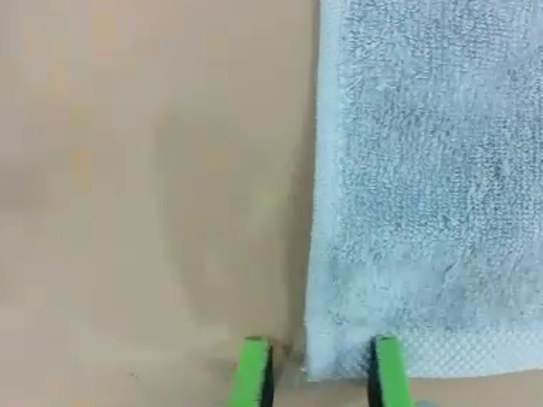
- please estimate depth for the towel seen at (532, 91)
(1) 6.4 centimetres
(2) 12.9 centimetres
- (2) 12.9 centimetres
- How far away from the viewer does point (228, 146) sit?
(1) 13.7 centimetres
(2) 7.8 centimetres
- (1) 13.7 centimetres
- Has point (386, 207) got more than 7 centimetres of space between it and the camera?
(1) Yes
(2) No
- (1) Yes
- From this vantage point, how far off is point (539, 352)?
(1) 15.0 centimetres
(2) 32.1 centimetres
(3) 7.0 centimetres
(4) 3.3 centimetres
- (1) 15.0 centimetres
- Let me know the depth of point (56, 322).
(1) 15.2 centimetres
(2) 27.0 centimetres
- (1) 15.2 centimetres
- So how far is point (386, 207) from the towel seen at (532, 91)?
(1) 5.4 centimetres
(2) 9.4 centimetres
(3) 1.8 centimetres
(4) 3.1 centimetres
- (1) 5.4 centimetres
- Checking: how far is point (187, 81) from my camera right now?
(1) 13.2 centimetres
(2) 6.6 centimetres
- (1) 13.2 centimetres
